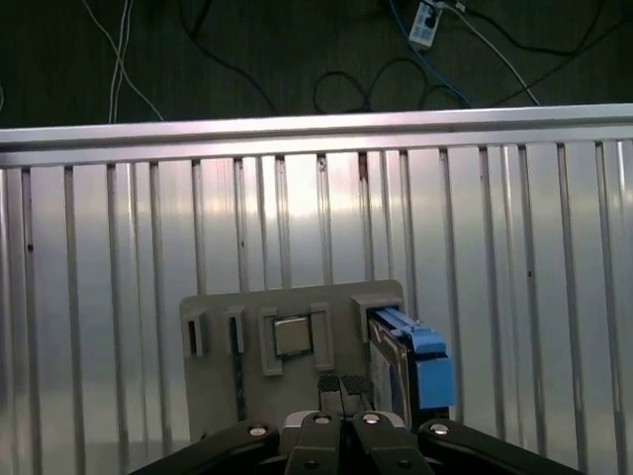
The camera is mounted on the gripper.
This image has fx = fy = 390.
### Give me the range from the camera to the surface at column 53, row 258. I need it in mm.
366 millimetres

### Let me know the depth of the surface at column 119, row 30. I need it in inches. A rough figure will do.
48 inches

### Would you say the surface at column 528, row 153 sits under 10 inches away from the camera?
nope

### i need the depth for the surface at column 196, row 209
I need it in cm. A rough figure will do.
38 centimetres

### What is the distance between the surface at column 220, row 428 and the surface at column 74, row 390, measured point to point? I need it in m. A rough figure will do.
0.14 metres

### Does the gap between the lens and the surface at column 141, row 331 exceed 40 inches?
nope

